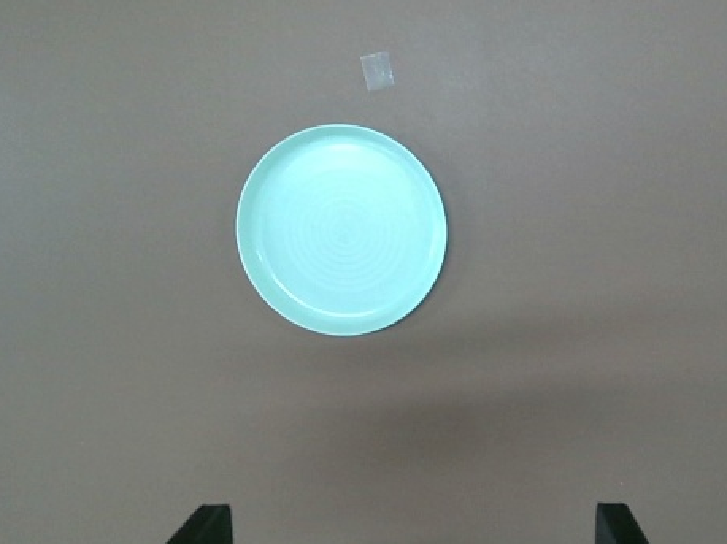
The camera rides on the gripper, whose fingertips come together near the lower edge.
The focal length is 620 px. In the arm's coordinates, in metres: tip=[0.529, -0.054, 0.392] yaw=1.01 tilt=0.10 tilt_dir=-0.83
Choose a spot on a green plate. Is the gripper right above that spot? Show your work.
Green plate: at (342, 230)
Where the gripper would land: (453, 275)
Gap right in the picture ≈ -0.098 m
Gap up in the picture ≈ 0.043 m
Picture right, in the arm's axes = (cos(yaw), sin(yaw)) = (cos(1.01), sin(1.01)) = (0.532, 0.847)
Picture up, in the arm's axes = (-sin(yaw), cos(yaw)) = (-0.847, 0.532)
Move = gap right * picture right + gap up * picture up = -0.098 * (0.532, 0.847) + 0.043 * (-0.847, 0.532) = (-0.089, -0.060) m
New position = tip + move = (0.529, -0.054) + (-0.089, -0.060) = (0.440, -0.114) m
Length of the move = sqrt((-0.089)^2 + (-0.060)^2) = 0.107 m
Lined up (within 0.02 m)? 0.107 >= 0.02, so no
